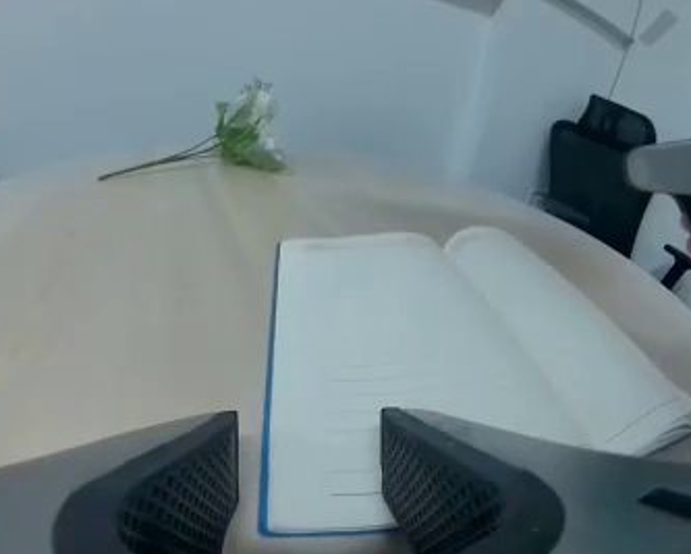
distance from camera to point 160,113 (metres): 0.956
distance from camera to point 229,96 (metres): 0.978
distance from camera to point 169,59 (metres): 0.859
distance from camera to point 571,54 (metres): 0.973
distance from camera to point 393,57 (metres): 1.004
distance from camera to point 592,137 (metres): 1.051
